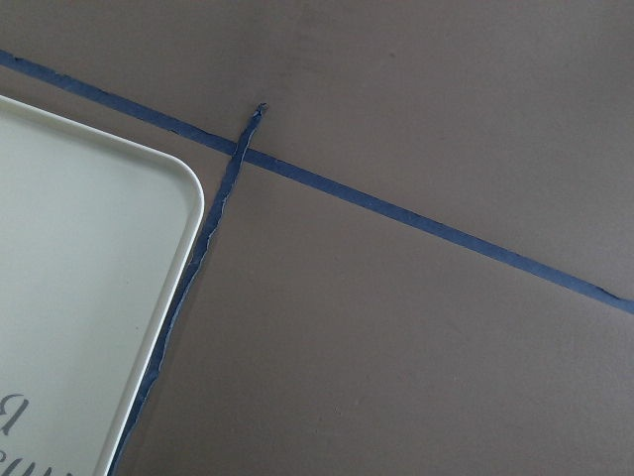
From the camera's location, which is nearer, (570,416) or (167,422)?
(167,422)

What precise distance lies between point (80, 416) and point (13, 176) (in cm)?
16.7

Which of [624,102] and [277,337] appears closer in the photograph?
[277,337]

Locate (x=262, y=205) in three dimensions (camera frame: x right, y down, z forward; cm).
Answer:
(-3.9, -2.5, 32.7)

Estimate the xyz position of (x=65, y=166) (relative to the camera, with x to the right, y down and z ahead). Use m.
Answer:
(-0.171, -0.051, 0.313)

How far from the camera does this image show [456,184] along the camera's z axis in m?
0.343

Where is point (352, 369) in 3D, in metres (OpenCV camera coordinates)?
(0.025, 0.091, 0.327)

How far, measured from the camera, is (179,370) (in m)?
0.314

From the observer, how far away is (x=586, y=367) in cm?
34.5

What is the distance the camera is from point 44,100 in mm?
316

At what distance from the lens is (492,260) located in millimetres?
342

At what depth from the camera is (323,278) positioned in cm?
32.8

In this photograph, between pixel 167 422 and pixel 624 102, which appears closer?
pixel 167 422

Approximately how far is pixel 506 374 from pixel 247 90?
0.280 metres

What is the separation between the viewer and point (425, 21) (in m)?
0.348

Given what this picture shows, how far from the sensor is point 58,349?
30.5 cm

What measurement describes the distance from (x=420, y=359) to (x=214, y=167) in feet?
0.660

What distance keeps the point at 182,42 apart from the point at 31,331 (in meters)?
0.224

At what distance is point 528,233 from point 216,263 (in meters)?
0.231

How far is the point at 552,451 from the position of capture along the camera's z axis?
338 millimetres

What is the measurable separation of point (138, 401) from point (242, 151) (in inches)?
7.28
